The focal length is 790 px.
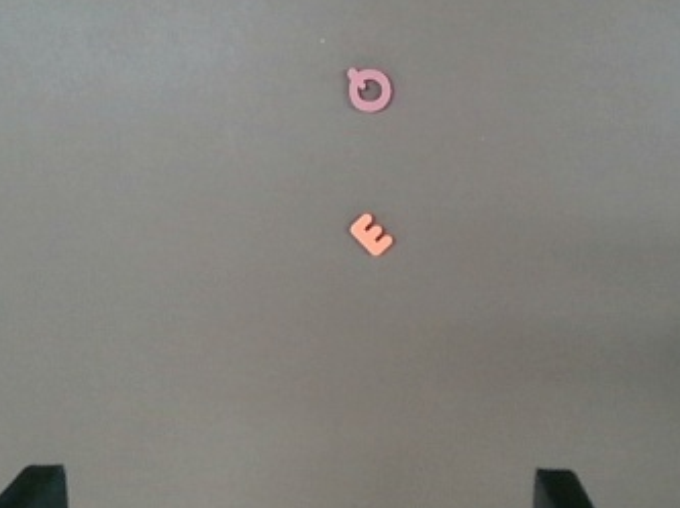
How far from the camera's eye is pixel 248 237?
0.639 m

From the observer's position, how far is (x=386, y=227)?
2.074 ft

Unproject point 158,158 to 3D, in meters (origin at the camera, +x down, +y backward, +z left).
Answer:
(-0.077, -0.632, 0.145)

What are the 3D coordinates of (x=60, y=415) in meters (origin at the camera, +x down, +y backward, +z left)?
(0.135, -0.673, 0.235)

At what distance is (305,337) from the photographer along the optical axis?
651 mm

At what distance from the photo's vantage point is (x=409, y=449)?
2.173 ft

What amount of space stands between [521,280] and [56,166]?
0.386 metres

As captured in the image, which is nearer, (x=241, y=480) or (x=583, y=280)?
(x=583, y=280)

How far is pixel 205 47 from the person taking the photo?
0.616 m

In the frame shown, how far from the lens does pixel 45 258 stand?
65.1 cm

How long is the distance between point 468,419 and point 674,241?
21.8 centimetres

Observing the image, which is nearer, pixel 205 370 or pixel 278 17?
pixel 278 17

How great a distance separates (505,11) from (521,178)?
130 mm

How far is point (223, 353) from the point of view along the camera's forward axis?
0.657m

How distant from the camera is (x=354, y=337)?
64.9cm

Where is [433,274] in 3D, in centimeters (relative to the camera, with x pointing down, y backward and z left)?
(1.6, -63.7, -7.5)

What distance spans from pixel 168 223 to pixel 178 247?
0.070ft

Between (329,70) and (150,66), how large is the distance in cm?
14.2

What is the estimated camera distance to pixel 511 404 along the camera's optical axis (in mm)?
651

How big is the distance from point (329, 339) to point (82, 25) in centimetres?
31.9
